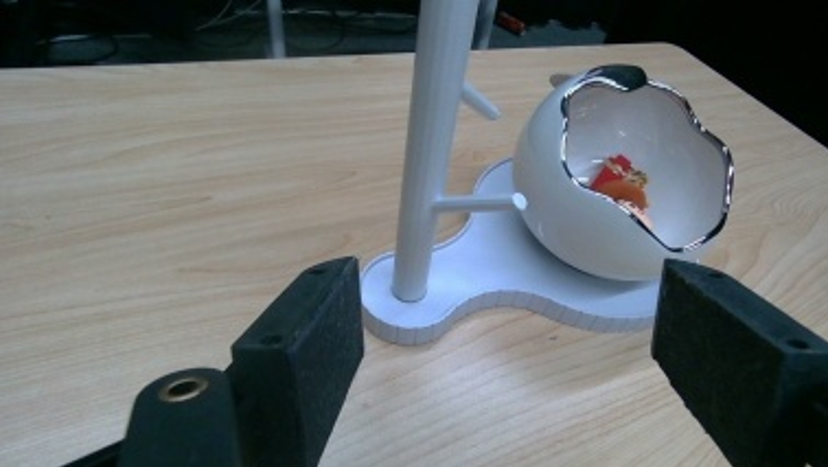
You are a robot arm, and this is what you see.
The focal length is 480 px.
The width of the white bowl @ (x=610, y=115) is twelve centimetres.
